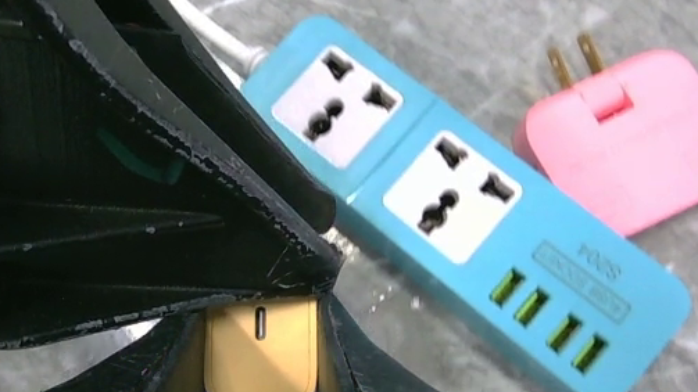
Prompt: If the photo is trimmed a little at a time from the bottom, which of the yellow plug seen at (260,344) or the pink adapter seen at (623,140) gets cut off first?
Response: the yellow plug

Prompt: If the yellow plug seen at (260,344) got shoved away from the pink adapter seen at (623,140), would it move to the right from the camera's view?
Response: no

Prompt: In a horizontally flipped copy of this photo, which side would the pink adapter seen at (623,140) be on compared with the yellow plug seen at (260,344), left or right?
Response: left

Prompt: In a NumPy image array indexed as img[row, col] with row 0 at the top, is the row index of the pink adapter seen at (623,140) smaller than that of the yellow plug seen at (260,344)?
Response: yes

